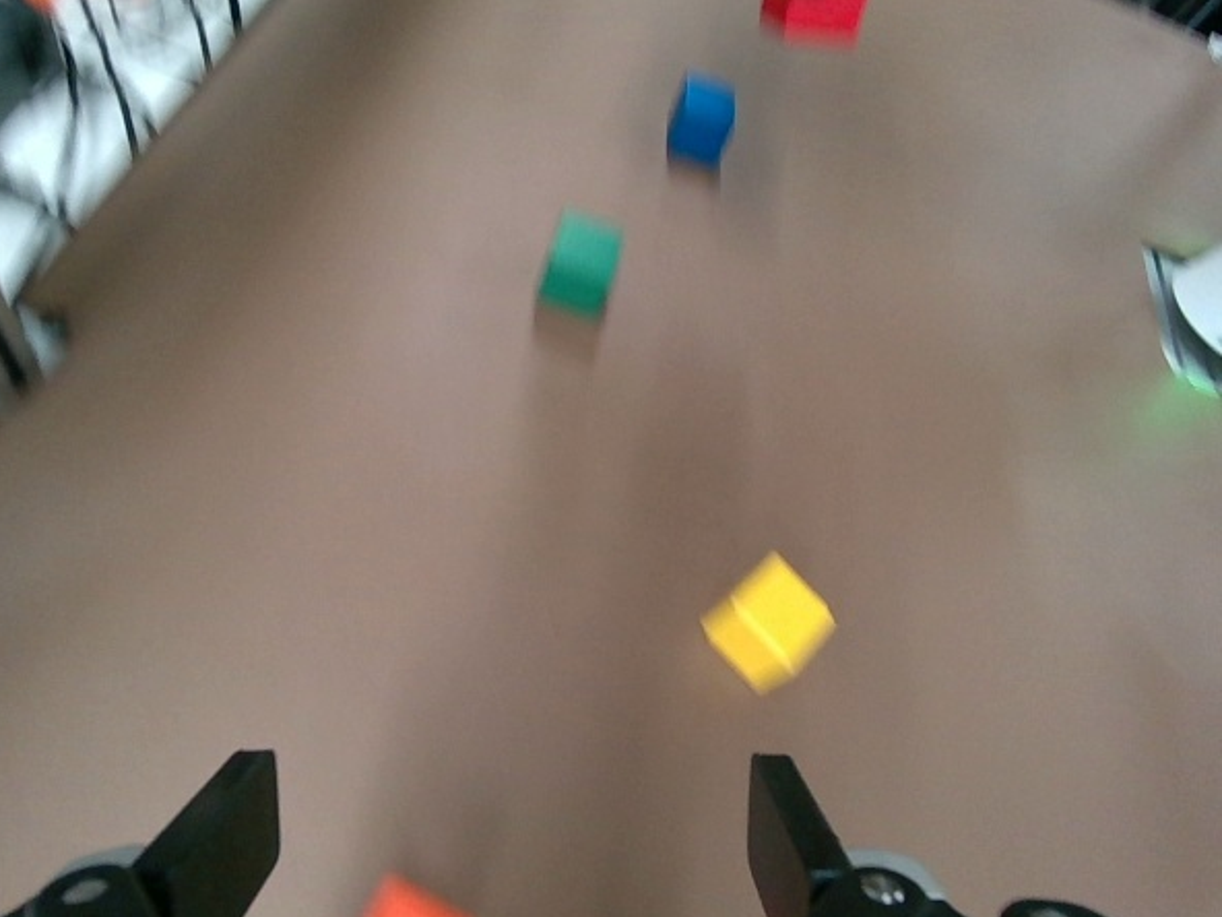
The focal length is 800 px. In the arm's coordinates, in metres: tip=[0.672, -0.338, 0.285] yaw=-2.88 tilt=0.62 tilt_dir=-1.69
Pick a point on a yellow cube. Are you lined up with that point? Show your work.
Yellow cube: at (775, 622)
Spot straight below the gripper: (411, 841)
Gap right in the image ≈ 0.213 m
Gap up in the image ≈ 0.122 m
Image right, in the arm's axes = (cos(yaw), sin(yaw)) = (cos(-2.88), sin(-2.88)) = (-0.966, -0.259)
Image up, in the arm's axes = (-sin(yaw), cos(yaw)) = (0.259, -0.966)
Move = gap right × image right + gap up × image up = 0.213 × (-0.966, -0.259) + 0.122 × (0.259, -0.966) = (-0.174, -0.173) m
New position = tip + move = (0.672, -0.338) + (-0.174, -0.173) = (0.498, -0.511) m
Length of the move = √((-0.174)² + (-0.173)²) = 0.245 m
Lined up (within 0.02 m)? 0.245 ≥ 0.02, so no
